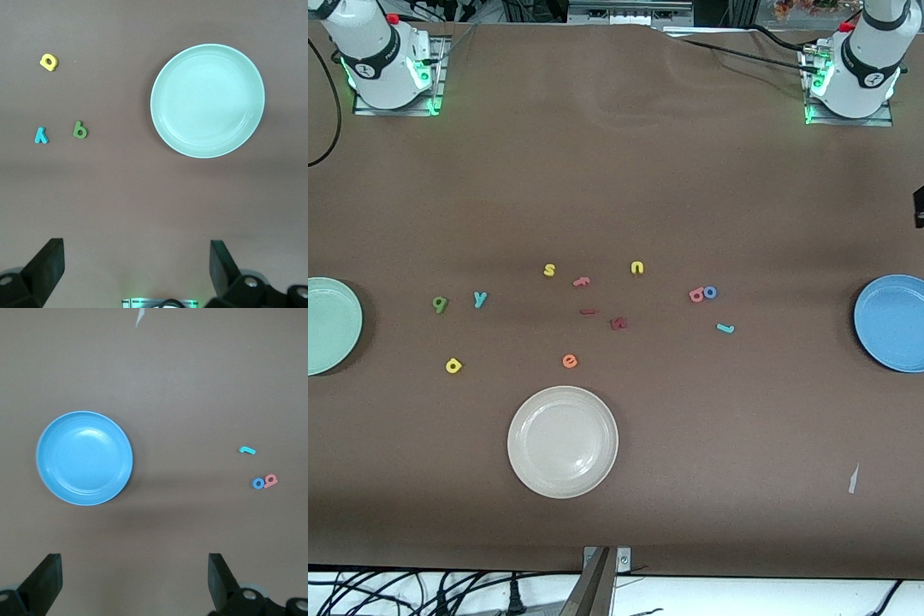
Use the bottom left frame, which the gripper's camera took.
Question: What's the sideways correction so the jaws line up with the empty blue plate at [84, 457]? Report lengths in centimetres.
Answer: Left 13.3 centimetres.

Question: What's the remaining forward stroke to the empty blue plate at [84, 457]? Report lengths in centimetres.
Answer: About 36.9 centimetres.

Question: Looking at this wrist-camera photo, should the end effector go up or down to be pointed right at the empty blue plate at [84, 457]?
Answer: Up.

